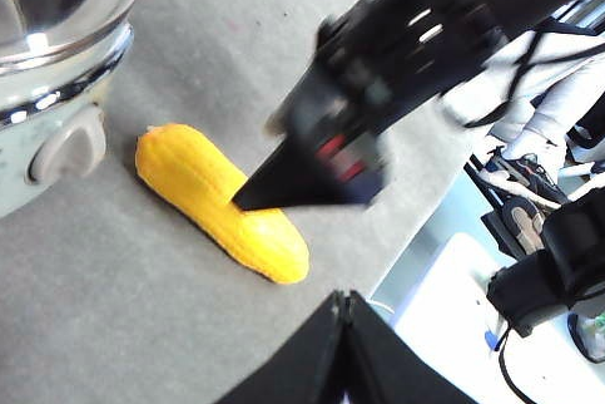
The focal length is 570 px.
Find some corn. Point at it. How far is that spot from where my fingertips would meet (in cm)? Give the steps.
Where the fingertips would meet: at (343, 310), depth ≈ 13.3 cm
Corn: at (177, 159), depth ≈ 34.7 cm
Forward = object depth − fingertip depth = 34.7 − 13.3 = 21.4 cm
Right of the fingertips ≈ -10.1 cm
Down from the fingertips ≈ -4.8 cm
Straight-line distance = √(forward² + right² + down²) = √(21.4² + (-10.1)² + (-4.8)²) = 24.1 cm
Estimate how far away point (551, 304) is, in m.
0.501
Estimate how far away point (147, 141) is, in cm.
34.9
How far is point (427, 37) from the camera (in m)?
0.253
